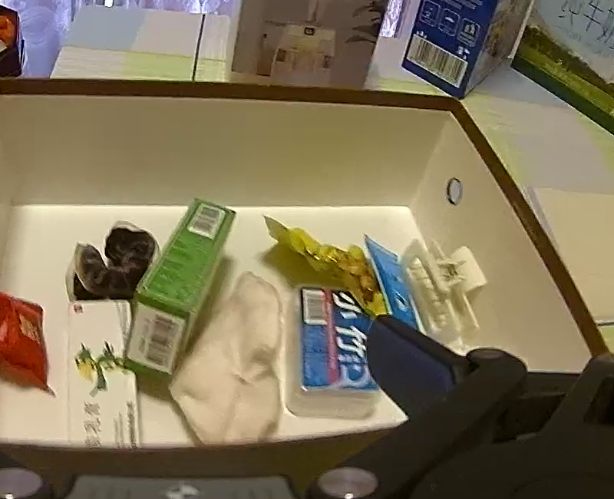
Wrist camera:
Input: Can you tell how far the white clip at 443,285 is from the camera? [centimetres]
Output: That's 38.4 cm.
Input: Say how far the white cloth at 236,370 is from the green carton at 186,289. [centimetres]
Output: I get 4.9 cm.
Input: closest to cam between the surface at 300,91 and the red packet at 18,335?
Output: The red packet at 18,335 is nearer.
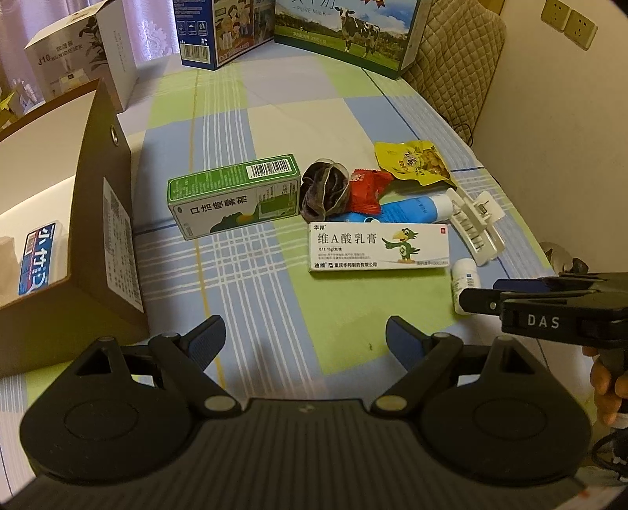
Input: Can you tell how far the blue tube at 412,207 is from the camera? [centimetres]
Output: That's 26.8 cm.
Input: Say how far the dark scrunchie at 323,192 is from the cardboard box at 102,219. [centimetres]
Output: I get 17.2 cm.
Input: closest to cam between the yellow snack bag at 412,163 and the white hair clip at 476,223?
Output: The white hair clip is nearer.
